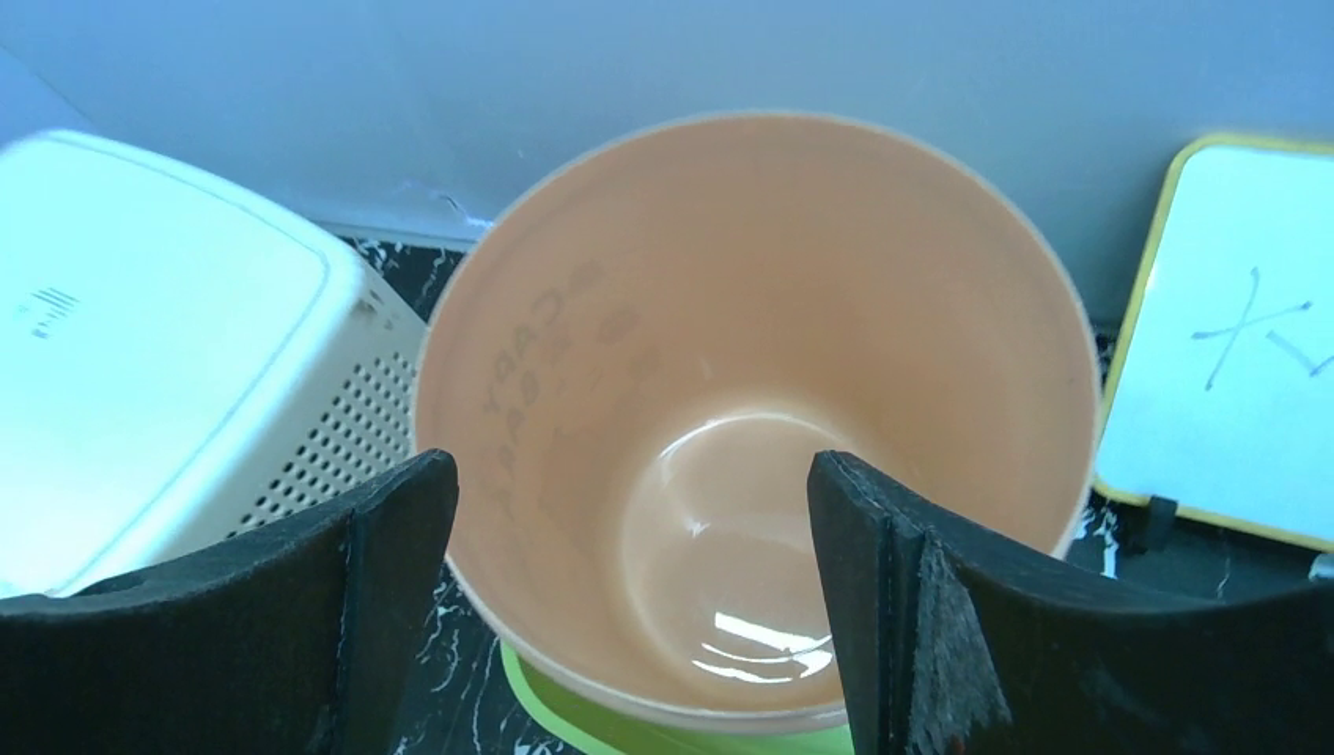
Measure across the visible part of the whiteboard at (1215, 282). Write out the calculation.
Physical size ≈ 21.6 cm
Edge pixels: (1215, 140), (1215, 522)
Apparent size = 522 - 140 = 382 px
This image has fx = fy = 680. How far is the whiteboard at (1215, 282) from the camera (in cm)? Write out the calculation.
Distance from the camera = focal length * physical size / apparent size = 680 * 21.6 / 382 = 38.5 cm
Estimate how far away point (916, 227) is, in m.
0.285
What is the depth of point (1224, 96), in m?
0.353
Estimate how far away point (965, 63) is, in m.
0.377
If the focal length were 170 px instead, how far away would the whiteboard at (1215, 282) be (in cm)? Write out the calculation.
Distance from the camera = focal length * physical size / apparent size = 170 * 21.6 / 382 = 9.6 cm
